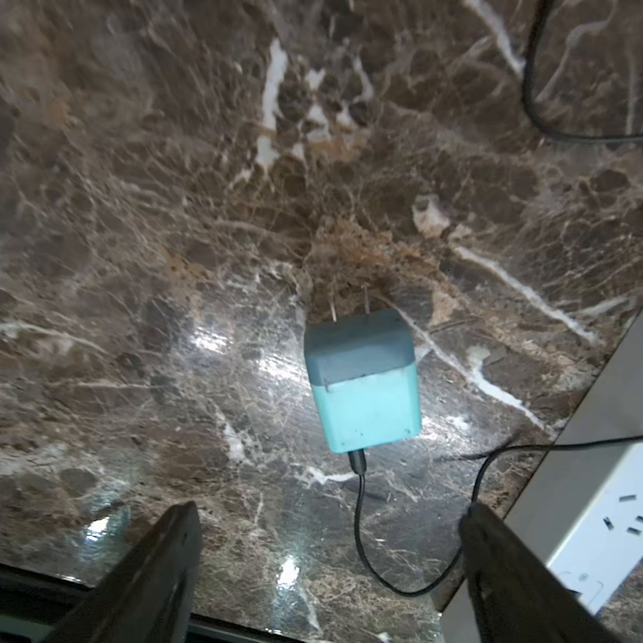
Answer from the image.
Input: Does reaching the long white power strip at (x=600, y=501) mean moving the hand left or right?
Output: Right
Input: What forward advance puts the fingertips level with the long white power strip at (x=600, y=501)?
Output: 0.040 metres
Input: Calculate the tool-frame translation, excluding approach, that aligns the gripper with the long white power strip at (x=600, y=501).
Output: 0.115 metres right; 0.043 metres down
